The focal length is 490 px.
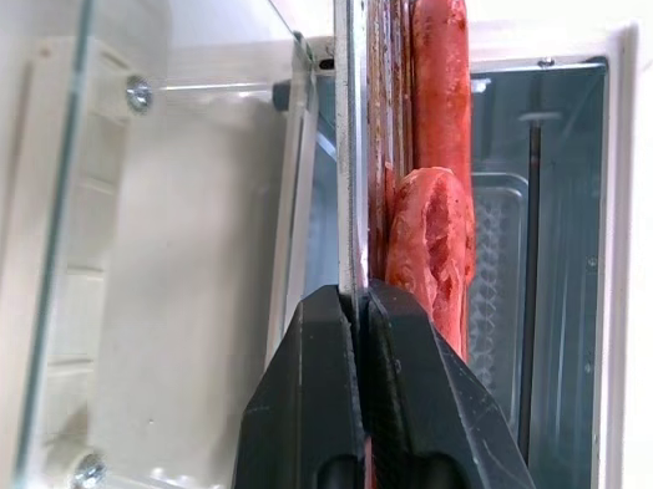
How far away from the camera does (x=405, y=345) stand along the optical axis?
69mm

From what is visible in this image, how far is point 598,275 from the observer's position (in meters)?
0.229

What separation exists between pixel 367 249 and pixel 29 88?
0.137 meters

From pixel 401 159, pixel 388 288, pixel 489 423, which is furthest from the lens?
pixel 401 159

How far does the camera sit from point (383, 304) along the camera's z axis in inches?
3.15

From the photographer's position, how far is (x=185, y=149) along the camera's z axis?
249 millimetres

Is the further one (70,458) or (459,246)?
(70,458)

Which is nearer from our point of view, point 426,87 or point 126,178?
point 426,87

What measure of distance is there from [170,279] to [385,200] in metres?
0.154

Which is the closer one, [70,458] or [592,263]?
[70,458]

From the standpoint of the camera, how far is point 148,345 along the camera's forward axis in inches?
8.51

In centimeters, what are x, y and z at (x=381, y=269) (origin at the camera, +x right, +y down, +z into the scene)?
(1.2, 0.5, 10.6)

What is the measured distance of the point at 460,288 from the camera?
110 mm

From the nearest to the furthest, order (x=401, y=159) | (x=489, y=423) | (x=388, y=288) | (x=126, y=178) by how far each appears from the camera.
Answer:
(x=489, y=423) < (x=388, y=288) < (x=401, y=159) < (x=126, y=178)

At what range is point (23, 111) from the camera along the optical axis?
159mm

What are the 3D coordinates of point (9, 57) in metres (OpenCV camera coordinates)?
(-0.101, -0.059, 0.154)

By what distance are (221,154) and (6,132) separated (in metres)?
0.135

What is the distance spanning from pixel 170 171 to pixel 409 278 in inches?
6.60

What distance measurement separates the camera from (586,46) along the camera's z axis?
234 millimetres

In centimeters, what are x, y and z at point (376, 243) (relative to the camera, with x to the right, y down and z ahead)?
(1.0, 0.0, 10.2)

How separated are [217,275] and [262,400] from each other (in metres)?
0.217

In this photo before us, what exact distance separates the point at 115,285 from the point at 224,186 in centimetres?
10.7

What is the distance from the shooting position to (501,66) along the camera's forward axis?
0.255 meters
